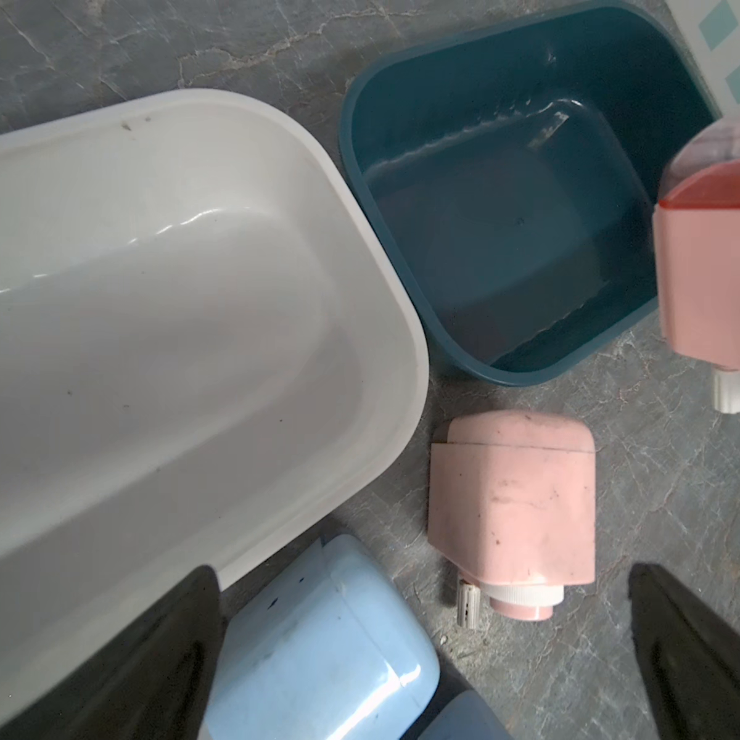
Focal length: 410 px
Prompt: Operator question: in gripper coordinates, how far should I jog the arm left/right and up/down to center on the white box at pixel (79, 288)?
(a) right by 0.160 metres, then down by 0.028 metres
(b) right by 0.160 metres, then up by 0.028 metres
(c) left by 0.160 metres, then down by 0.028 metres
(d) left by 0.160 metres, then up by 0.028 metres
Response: (d) left by 0.160 metres, then up by 0.028 metres

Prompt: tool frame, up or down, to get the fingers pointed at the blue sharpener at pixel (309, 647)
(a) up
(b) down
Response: (b) down

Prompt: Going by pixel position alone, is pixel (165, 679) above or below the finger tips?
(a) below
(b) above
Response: (a) below

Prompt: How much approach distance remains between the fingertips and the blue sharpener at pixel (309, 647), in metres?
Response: 0.016 metres.

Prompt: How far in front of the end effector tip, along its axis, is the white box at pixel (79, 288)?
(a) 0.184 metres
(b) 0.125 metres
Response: (b) 0.125 metres

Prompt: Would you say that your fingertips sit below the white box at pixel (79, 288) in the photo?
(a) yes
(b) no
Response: (a) yes

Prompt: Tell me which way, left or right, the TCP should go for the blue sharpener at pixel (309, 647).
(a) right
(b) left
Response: (b) left

